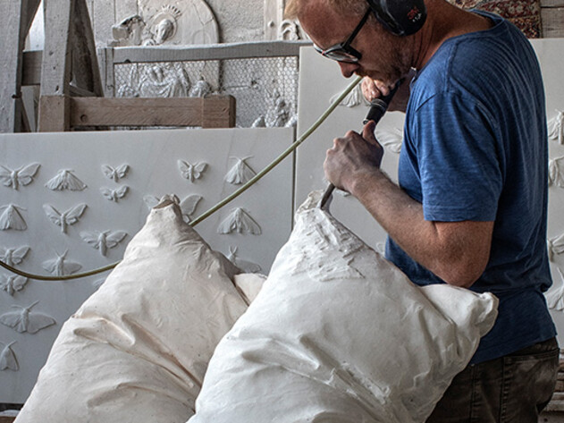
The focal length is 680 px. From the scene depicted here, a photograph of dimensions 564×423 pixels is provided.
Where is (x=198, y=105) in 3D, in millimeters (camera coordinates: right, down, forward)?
(-358, -458, 2927)

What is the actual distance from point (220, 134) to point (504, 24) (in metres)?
1.71

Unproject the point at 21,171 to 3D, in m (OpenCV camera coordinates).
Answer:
(-1.12, -0.17, 2.93)

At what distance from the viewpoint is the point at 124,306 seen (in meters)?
1.35

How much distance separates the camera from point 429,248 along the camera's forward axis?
1062mm

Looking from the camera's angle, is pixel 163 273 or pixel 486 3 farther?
pixel 486 3

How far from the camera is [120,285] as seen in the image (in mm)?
1411

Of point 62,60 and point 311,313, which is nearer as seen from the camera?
point 311,313

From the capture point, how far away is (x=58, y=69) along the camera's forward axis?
341cm

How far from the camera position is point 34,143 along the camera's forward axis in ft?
9.59

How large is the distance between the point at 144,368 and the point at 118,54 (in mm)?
3741

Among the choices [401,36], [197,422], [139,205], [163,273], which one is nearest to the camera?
[197,422]

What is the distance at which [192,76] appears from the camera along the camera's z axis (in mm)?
6011

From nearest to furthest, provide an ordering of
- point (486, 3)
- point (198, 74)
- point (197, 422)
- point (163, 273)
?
point (197, 422), point (163, 273), point (486, 3), point (198, 74)

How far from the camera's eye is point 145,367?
4.17 feet

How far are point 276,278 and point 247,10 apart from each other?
5.81 meters

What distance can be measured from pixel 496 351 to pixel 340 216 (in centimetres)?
144

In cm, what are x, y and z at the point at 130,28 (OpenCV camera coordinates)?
(-150, -182, 678)

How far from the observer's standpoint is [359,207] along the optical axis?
253 centimetres

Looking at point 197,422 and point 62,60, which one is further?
point 62,60

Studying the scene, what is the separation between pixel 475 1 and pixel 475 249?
9.42 ft

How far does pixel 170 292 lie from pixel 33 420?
1.11 feet

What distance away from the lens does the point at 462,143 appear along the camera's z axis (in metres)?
1.03
